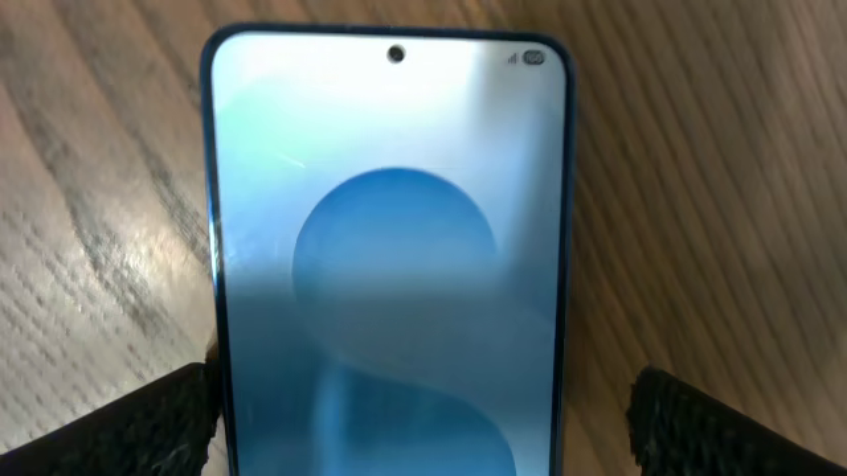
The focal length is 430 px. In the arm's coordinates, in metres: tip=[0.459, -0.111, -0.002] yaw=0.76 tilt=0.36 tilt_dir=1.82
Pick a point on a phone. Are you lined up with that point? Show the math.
Phone: at (389, 131)
Spot straight below the gripper: (422, 388)
Error right in the picture ≈ -0.007 m
Error up in the picture ≈ 0.056 m
Picture right, in the arm's axes = (cos(yaw), sin(yaw)) = (cos(0.76), sin(0.76)) = (0.725, 0.689)
Picture up, in the arm's axes = (-sin(yaw), cos(yaw)) = (-0.689, 0.725)
Move = error right × picture right + error up × picture up = -0.007 × (0.725, 0.689) + 0.056 × (-0.689, 0.725) = (-0.044, 0.036) m
New position = tip + move = (0.459, -0.111) + (-0.044, 0.036) = (0.415, -0.075) m
Length of the move = √((-0.044)² + 0.036²) = 0.057 m
Lined up (within 0.02 m)? 0.057 ≥ 0.02, so no
